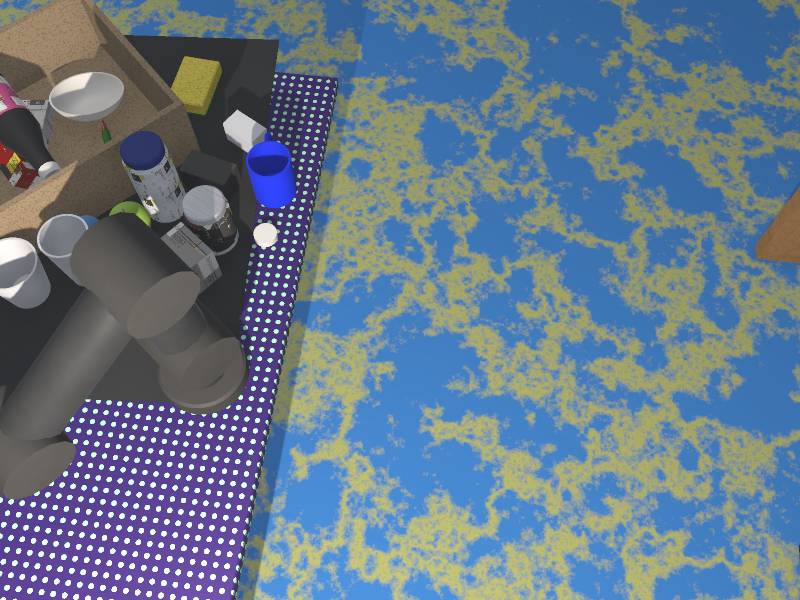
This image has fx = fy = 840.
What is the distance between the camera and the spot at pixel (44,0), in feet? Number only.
7.8
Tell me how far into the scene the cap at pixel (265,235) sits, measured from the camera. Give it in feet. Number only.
4.1
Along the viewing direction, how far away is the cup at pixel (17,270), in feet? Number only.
4.0
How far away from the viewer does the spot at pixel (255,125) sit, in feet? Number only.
4.3
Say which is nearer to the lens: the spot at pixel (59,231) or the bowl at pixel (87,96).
spot at pixel (59,231)
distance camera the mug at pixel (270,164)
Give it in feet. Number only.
4.2
